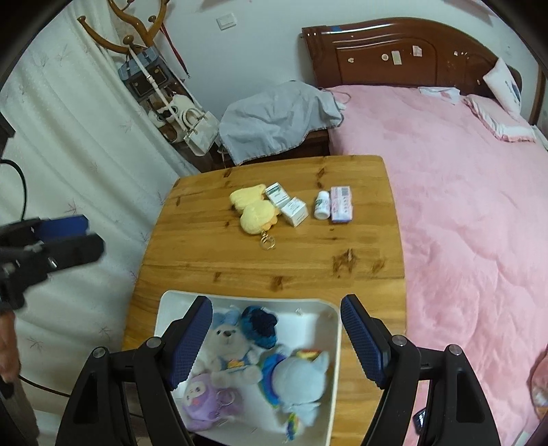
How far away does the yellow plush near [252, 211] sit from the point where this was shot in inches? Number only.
16.5
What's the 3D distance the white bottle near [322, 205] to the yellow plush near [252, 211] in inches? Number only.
5.5
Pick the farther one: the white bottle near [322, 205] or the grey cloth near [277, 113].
grey cloth
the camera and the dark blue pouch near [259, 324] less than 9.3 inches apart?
nope
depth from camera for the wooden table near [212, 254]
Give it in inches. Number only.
18.2
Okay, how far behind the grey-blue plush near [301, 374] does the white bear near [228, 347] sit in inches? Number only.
2.1
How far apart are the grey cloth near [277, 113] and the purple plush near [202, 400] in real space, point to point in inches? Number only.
38.9
